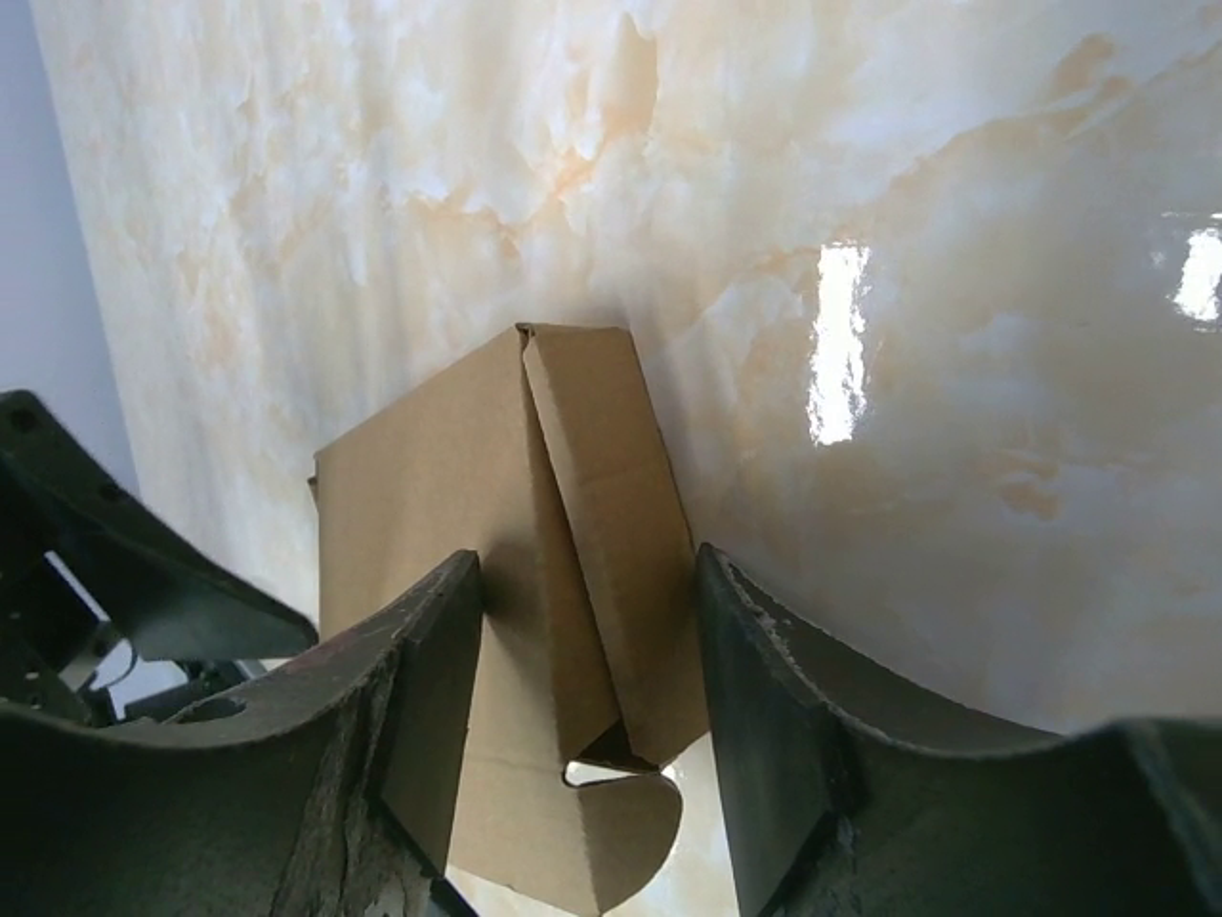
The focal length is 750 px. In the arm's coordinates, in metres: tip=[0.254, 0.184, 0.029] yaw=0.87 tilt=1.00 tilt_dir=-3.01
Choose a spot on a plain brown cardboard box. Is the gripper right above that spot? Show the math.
Plain brown cardboard box: pixel (524, 457)
Where the gripper would land: (592, 566)
Gap right in the image ~ -0.006 m
Gap up in the image ~ 0.024 m
Image right, in the arm's axes = (cos(yaw), sin(yaw)) = (cos(0.87), sin(0.87)) = (0.645, 0.764)
Image up, in the arm's axes = (-sin(yaw), cos(yaw)) = (-0.764, 0.645)
Move = gap right * image right + gap up * image up = -0.006 * (0.645, 0.764) + 0.024 * (-0.764, 0.645) = (-0.022, 0.011) m
Goal = tip + move = (0.254, 0.184) + (-0.022, 0.011) = (0.232, 0.195) m
Distance to move = sqrt((-0.022)**2 + 0.011**2) = 0.025 m
Lined up (within 0.02 m)? 0.025 >= 0.02, so no
